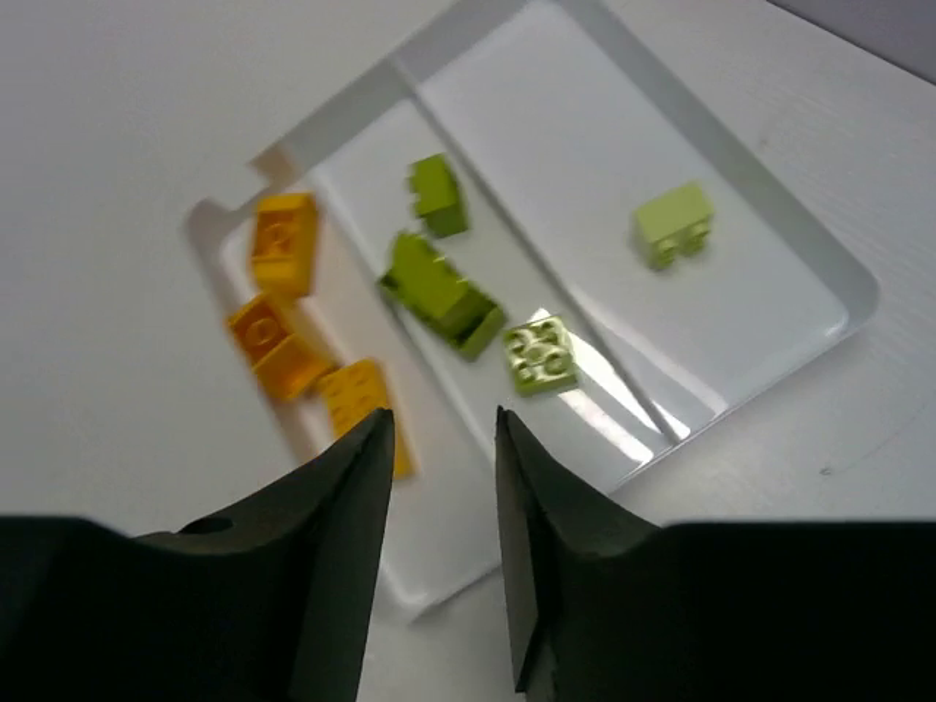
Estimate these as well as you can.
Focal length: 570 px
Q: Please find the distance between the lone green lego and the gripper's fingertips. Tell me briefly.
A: My estimate: 17 centimetres.
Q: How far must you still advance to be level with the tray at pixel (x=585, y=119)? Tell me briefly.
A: About 22 centimetres along the axis.
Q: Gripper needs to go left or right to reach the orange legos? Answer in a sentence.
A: That's left.
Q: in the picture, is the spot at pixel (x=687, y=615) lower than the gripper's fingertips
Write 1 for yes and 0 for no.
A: 1.
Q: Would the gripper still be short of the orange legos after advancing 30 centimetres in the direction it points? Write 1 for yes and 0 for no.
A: 0
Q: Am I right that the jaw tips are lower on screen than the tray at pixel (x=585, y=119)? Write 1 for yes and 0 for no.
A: 1.
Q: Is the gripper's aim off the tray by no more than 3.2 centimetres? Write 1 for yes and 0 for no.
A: 0
